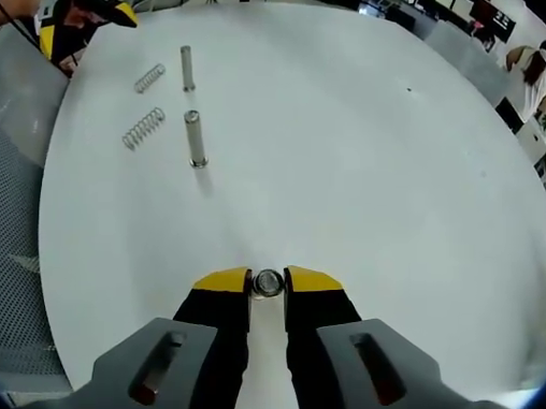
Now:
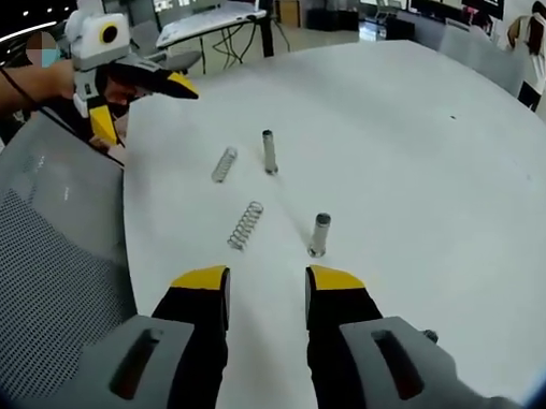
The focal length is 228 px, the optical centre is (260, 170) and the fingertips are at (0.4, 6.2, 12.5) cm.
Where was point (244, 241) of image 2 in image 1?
[137, 142]
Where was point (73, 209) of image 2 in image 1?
[19, 112]
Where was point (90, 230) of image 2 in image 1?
[29, 133]
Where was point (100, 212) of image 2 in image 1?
[39, 116]
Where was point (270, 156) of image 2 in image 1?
[187, 72]
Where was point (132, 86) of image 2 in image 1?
[89, 12]
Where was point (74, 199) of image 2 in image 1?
[23, 103]
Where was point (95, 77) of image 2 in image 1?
[56, 2]
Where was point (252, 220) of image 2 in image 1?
[151, 124]
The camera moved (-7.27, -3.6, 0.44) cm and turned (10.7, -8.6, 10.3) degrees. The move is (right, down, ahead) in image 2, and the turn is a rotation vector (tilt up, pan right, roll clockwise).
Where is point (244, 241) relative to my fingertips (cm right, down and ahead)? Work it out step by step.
In image 1: (137, 142)
Lens distortion: too large to triangulate
Depth by eye ≈ 21.6 cm
Right of the camera ≈ -1.5 cm
Down from the camera ≈ 7.0 cm
From the fingertips = (right, down, depth) - fingertips = (-1.5, 7.0, 21.6) - (0.4, 6.2, 12.5) = (-1.9, 0.8, 9.1) cm
If I closed now, would that point be between the fingertips? no
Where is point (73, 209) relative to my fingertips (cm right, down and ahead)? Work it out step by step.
In image 1: (19, 112)
Lens distortion: too large to triangulate
Depth by eye ≈ 19.9 cm
Right of the camera ≈ -22.0 cm
Down from the camera ≈ 4.7 cm
From the fingertips = (right, down, depth) - fingertips = (-22.0, 4.7, 19.9) - (0.4, 6.2, 12.5) = (-22.4, -1.5, 7.4) cm
If I closed now, would that point be between the fingertips? no
